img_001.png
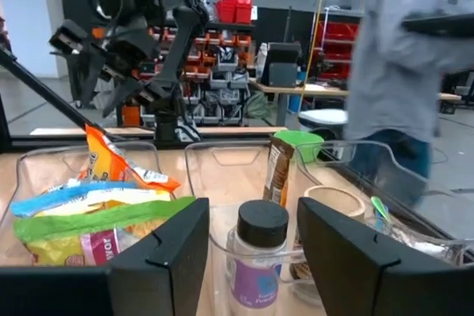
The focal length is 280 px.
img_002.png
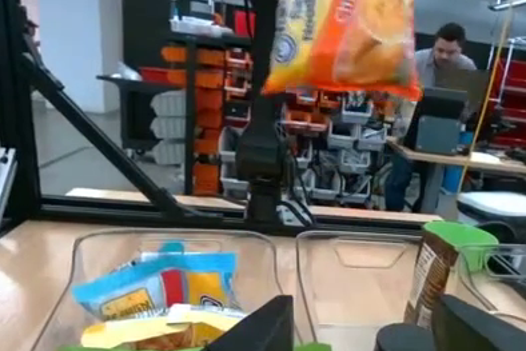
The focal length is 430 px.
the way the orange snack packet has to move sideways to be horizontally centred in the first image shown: right.
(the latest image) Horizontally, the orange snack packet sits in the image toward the right.
